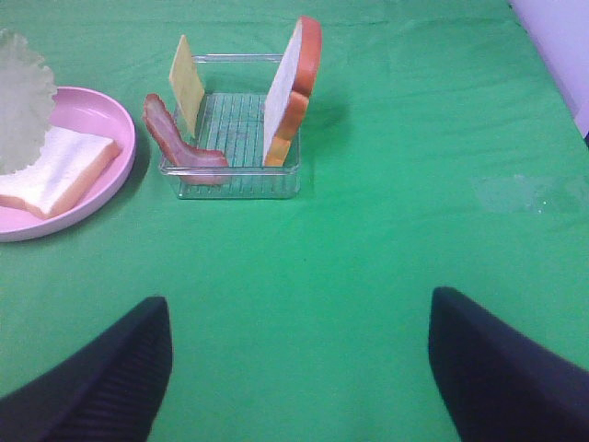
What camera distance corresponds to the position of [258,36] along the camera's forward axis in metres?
0.660

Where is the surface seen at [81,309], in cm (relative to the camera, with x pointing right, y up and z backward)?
(-17.8, -8.8, -38.8)

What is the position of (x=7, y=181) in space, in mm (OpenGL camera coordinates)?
(-275, 22, -445)

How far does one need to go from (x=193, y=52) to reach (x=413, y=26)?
318mm

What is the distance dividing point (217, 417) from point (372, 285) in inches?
6.39

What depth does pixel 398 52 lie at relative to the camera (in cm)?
63.2

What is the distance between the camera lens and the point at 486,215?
451 millimetres

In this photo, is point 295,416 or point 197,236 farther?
point 197,236

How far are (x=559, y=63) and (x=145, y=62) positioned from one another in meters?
0.548

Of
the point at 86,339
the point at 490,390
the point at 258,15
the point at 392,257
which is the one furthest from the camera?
the point at 258,15

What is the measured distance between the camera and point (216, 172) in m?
0.443

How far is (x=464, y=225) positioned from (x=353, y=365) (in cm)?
17.8

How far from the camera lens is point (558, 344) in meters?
0.365

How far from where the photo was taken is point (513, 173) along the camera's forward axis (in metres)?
0.485

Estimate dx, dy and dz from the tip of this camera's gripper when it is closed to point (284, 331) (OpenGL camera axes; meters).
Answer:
(-0.008, -0.071, -0.254)

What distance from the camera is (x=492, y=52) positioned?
0.629 meters

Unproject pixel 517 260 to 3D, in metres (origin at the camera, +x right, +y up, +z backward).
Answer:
(0.200, -0.050, -0.417)

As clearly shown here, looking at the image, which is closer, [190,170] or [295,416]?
[295,416]

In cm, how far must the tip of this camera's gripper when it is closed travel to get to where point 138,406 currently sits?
4.2

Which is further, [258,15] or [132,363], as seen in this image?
[258,15]

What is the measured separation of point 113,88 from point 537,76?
53.7 cm

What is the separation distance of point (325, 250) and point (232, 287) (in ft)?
0.300

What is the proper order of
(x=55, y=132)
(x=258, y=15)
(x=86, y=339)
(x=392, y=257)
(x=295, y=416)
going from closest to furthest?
(x=295, y=416), (x=86, y=339), (x=392, y=257), (x=55, y=132), (x=258, y=15)

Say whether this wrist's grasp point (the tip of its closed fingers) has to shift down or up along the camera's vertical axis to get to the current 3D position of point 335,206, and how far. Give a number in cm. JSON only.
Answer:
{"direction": "up", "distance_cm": 2.9}

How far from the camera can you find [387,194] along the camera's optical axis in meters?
0.468

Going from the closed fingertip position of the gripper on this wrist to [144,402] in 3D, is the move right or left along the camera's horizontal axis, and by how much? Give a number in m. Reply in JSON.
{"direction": "left", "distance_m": 0.033}

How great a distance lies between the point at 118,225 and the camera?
1.459 ft
